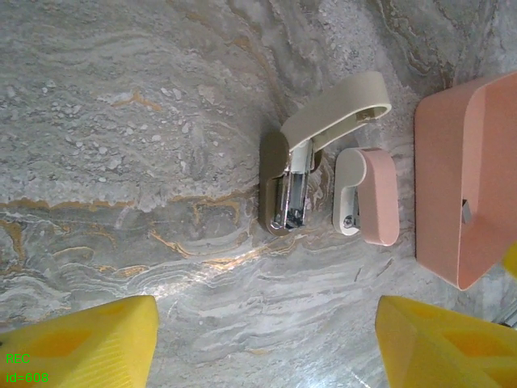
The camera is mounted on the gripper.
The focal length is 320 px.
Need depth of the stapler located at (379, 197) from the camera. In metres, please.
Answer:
0.201 metres from the camera.
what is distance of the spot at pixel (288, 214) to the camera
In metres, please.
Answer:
Looks like 0.186 metres.
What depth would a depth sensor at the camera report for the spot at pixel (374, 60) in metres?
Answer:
I'd estimate 0.223 metres.
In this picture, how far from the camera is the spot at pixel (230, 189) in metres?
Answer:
0.183 metres.
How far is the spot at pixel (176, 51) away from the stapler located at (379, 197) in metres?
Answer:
Just about 0.144 metres.
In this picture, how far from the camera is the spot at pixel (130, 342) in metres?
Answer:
0.077 metres.
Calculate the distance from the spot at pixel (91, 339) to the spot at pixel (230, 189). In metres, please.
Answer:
Best guess: 0.123 metres.
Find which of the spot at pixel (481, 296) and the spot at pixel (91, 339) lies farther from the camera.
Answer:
The spot at pixel (481, 296), it's more distant.
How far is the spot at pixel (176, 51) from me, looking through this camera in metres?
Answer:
Close to 0.150 metres.
